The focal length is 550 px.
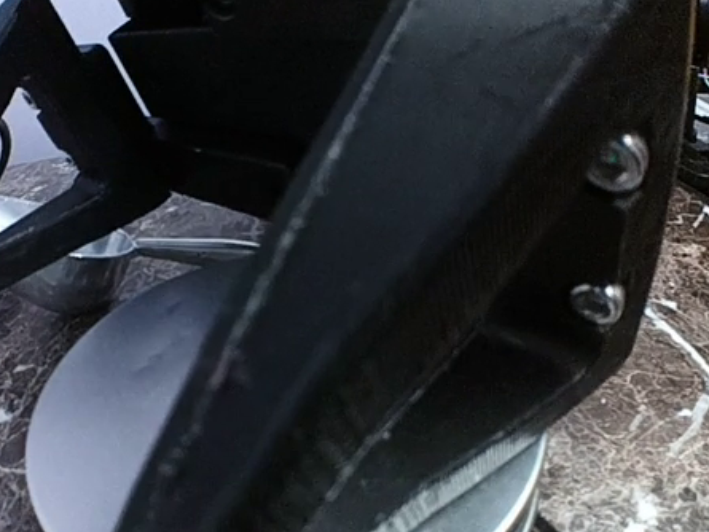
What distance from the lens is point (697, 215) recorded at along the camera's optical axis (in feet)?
0.958

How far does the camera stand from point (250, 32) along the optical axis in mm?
83

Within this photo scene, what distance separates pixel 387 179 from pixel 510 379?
0.042 metres

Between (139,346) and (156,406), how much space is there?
0.047 feet

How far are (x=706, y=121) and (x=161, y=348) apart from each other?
19.91 inches

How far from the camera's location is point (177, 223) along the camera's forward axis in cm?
32.1

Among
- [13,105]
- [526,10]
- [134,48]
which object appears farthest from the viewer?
[13,105]

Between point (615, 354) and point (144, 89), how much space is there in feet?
0.373

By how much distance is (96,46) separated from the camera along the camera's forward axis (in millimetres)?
113

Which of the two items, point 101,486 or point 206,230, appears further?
point 206,230

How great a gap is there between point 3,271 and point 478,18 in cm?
11.4

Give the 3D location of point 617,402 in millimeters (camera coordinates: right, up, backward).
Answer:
(90, -46, -168)

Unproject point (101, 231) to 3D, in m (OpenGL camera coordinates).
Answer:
(-0.063, 0.008, -0.126)

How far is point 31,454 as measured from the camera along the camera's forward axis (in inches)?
2.70

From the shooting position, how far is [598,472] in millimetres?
144

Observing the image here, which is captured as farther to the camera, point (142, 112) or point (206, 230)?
point (206, 230)

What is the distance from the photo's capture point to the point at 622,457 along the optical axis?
0.147m

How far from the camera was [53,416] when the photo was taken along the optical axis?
0.074 meters

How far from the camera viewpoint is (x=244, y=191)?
0.118 metres

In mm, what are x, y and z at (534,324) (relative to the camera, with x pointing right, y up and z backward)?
(24, -8, -70)

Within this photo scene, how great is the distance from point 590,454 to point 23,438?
0.187 meters

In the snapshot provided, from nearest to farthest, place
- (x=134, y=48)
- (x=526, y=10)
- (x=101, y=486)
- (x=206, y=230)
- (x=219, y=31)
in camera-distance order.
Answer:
(x=526, y=10), (x=101, y=486), (x=219, y=31), (x=134, y=48), (x=206, y=230)

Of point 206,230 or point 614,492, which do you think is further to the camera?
point 206,230
